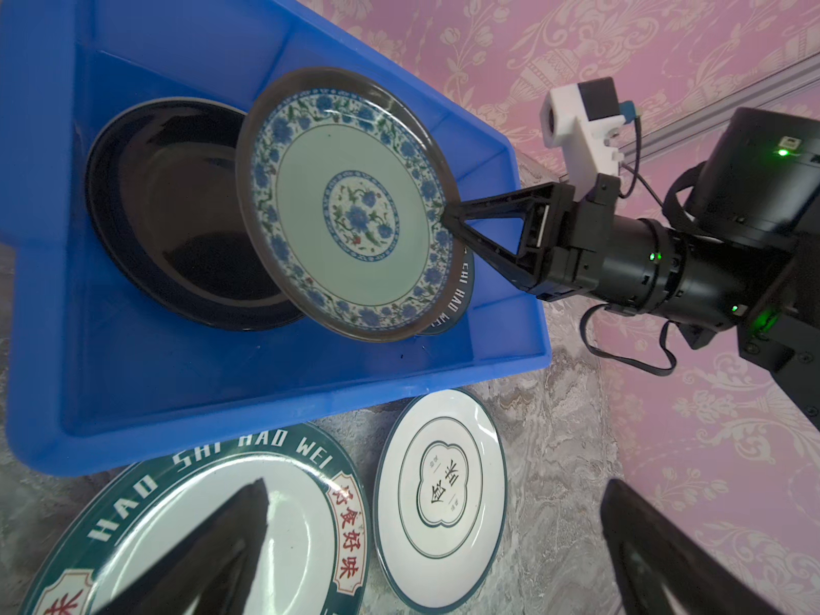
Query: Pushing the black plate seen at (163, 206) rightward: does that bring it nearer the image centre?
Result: Yes.
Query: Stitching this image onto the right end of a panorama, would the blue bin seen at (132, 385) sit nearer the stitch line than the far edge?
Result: Yes.
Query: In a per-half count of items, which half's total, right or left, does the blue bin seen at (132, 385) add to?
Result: Left.
